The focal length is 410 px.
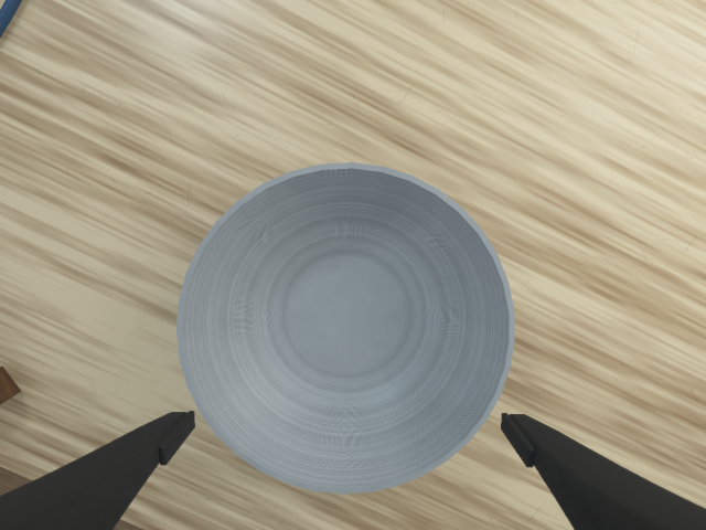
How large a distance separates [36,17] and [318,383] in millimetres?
285

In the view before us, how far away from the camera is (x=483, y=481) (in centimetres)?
28.2

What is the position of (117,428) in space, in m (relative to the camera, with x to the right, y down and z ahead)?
(-0.159, 0.110, 0.275)

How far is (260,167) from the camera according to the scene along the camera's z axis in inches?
10.18

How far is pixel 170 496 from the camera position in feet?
0.920

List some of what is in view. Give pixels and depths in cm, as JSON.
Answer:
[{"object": "bowl", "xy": [345, 328], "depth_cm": 26.6}]

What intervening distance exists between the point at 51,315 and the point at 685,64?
435 millimetres

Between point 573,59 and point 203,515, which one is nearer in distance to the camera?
point 573,59

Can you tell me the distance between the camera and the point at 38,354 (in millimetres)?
269

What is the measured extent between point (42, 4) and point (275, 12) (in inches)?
5.54

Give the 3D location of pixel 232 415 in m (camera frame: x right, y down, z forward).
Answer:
(-0.068, 0.085, 0.231)

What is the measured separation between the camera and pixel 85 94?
25.3 cm

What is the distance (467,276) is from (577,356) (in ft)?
0.353

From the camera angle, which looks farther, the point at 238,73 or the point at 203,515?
the point at 203,515

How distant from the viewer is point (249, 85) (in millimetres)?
253

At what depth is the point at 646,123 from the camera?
0.258 meters

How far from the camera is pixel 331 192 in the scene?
22.8 cm
